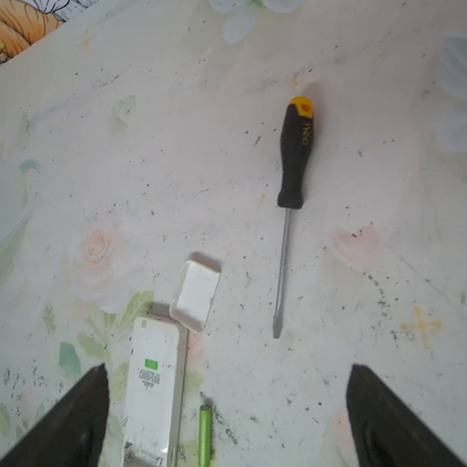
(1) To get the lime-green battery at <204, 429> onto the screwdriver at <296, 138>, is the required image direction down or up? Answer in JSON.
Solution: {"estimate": "up"}
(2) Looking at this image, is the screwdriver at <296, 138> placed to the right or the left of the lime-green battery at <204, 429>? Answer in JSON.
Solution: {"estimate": "right"}
